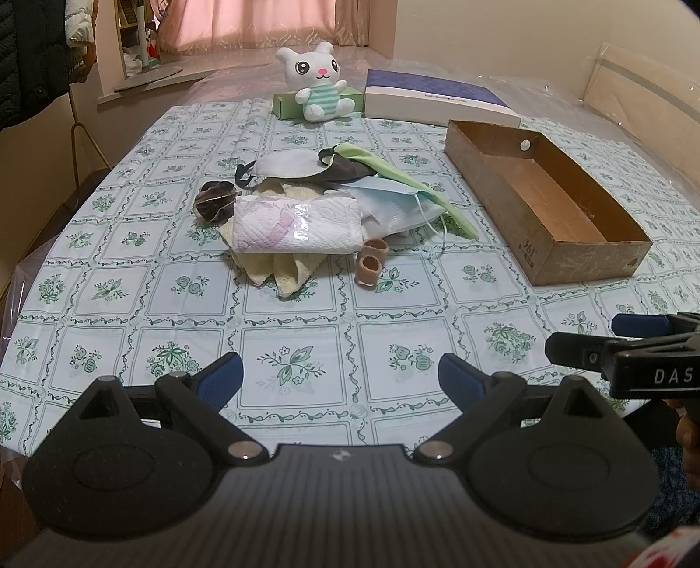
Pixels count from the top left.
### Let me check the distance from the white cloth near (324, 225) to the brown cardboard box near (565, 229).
Estimated: 363 mm.

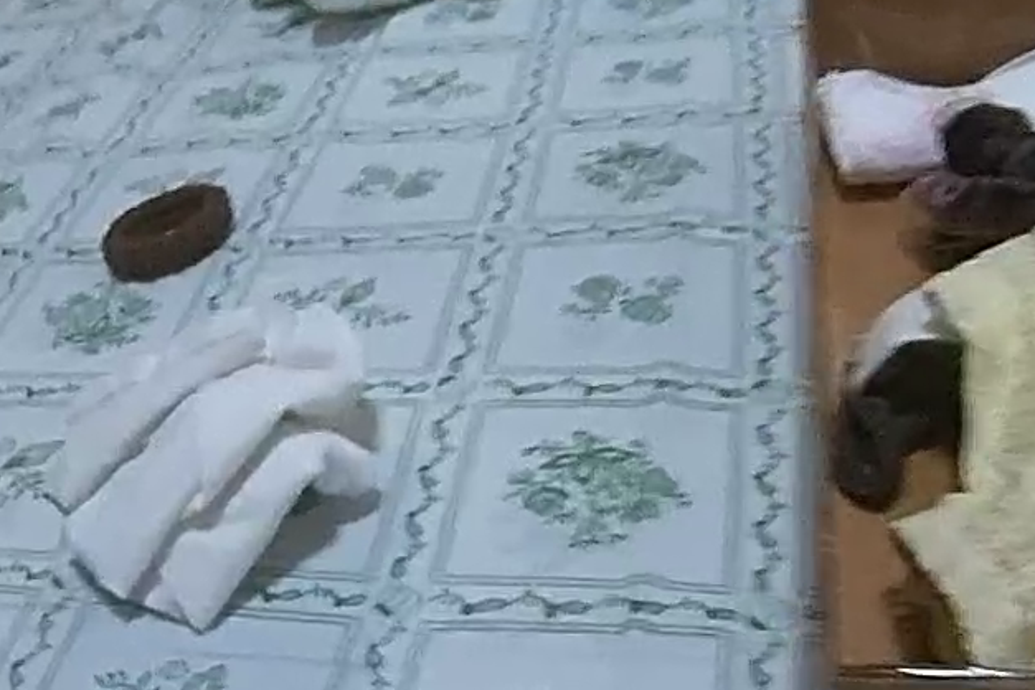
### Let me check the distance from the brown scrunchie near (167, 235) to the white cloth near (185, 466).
Estimated: 172 mm.

